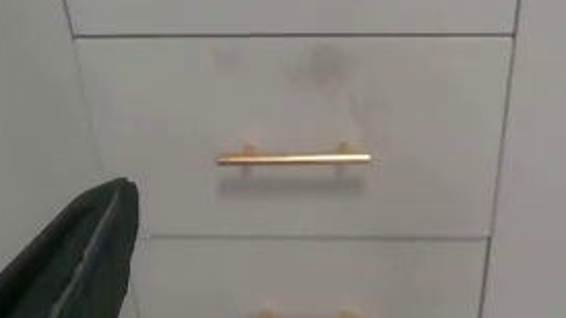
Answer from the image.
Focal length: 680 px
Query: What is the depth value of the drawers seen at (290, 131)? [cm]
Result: 65.6 cm
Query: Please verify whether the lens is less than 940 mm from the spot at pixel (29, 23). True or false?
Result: true
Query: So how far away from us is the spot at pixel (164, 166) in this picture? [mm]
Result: 692 mm
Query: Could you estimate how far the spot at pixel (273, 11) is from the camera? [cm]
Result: 60.0 cm
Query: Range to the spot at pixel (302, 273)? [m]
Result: 0.745 m
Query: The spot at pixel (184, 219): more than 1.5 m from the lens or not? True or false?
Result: false
